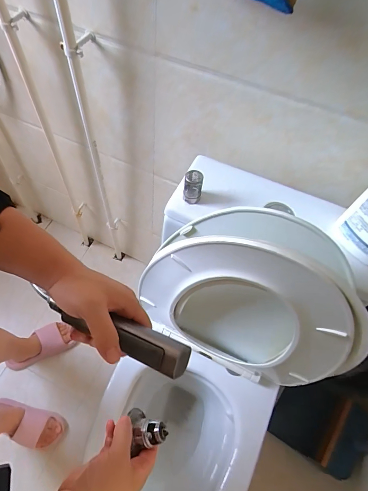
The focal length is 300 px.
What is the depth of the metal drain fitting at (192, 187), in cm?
50.6
